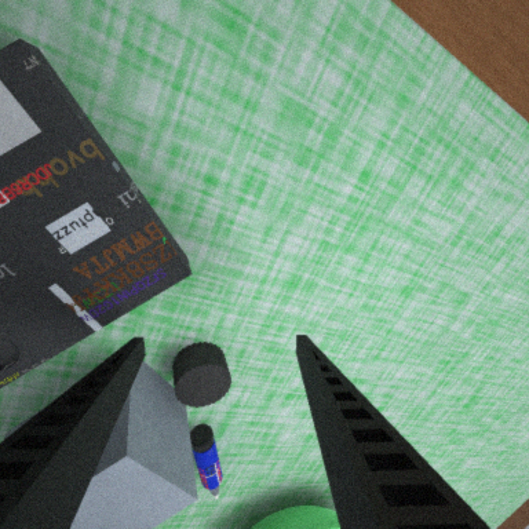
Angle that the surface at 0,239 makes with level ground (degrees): 0
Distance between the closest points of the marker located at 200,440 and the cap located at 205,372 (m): 0.041
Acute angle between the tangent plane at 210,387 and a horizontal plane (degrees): 0
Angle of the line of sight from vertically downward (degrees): 33
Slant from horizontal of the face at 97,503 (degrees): 0
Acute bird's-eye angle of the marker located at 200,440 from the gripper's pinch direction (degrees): 85
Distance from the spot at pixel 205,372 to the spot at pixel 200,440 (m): 0.070
